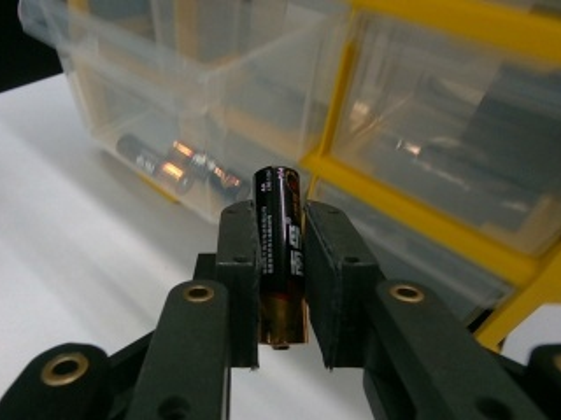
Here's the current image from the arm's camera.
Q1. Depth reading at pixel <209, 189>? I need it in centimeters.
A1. 17.2 centimeters

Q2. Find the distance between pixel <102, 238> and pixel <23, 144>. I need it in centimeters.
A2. 18.0 centimeters

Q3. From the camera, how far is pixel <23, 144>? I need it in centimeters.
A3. 39.2 centimeters

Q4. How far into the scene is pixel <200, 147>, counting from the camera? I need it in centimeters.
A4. 14.9 centimeters

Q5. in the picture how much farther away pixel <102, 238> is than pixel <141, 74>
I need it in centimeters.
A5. 18.0 centimeters

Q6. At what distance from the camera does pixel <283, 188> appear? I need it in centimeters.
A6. 11.4 centimeters

